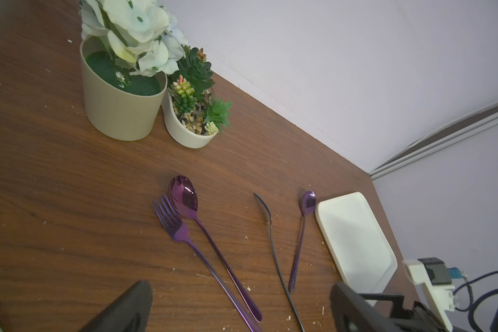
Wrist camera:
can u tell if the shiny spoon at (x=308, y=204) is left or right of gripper Right
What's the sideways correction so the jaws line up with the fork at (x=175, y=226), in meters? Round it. Left 0.08 meters
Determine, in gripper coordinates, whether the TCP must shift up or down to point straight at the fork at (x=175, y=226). Down
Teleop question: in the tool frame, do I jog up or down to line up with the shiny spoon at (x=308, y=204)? Down
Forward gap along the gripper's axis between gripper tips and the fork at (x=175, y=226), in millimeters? 131 millimeters
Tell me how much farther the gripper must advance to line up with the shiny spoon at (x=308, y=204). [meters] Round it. 0.29 meters
